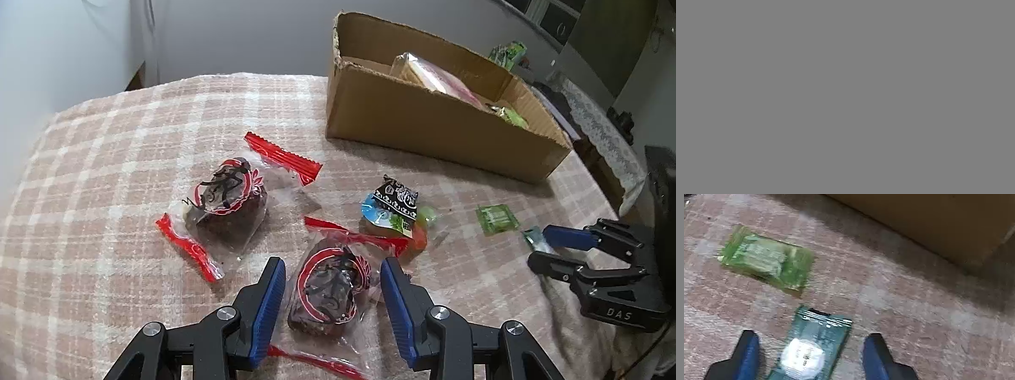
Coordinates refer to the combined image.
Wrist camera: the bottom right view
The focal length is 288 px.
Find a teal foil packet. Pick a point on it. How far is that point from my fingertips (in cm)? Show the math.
Where the fingertips would meet: at (810, 345), depth ≈ 12.9 cm
Teal foil packet: at (807, 358), depth ≈ 11.7 cm
Ahead = object depth - fingertip depth = 11.7 - 12.9 = -1.2 cm
Right of the fingertips ≈ -0.2 cm
Down from the fingertips ≈ 0.2 cm
Distance = sqrt(ahead^2 + right^2 + down^2) = sqrt((-1.2)^2 + (-0.2)^2 + 0.2^2) = 1.2 cm
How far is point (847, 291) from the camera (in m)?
0.139
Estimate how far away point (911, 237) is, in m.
0.149
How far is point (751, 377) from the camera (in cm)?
10.1
